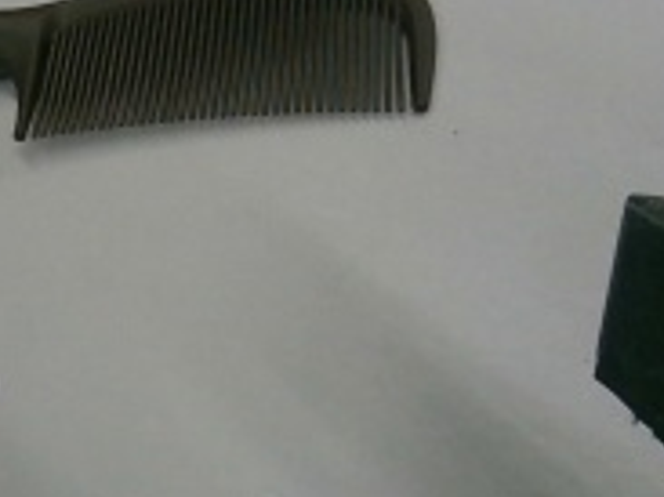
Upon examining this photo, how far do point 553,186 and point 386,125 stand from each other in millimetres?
40

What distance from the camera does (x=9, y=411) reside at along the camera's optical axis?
0.16m

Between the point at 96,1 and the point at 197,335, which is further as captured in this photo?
the point at 96,1

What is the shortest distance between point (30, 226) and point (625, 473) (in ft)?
0.46

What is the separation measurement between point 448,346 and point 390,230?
29mm

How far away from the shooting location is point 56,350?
0.17m

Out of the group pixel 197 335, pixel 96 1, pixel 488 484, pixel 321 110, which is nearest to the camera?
pixel 488 484

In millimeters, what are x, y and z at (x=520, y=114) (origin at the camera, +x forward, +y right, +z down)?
(180, 41, -29)

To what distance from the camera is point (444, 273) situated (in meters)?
0.16

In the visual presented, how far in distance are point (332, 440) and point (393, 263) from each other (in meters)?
0.04

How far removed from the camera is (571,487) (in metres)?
0.14

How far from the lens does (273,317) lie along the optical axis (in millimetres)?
164

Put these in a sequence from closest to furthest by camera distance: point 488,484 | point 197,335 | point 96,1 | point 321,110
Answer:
point 488,484
point 197,335
point 321,110
point 96,1

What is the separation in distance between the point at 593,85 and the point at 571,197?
30 millimetres

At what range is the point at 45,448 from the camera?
0.516 ft

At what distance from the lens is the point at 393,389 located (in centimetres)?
15.1

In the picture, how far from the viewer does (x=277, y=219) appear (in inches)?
6.95

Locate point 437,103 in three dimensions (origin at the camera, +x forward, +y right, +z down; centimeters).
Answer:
(18.5, 2.4, -3.3)

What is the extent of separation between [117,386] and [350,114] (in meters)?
0.08

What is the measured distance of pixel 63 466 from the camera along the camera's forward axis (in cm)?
15.5

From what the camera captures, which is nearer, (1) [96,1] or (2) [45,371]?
(2) [45,371]

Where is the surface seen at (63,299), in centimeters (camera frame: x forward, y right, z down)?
(17.6, -6.2, 1.2)

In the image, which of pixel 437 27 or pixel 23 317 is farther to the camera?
pixel 437 27
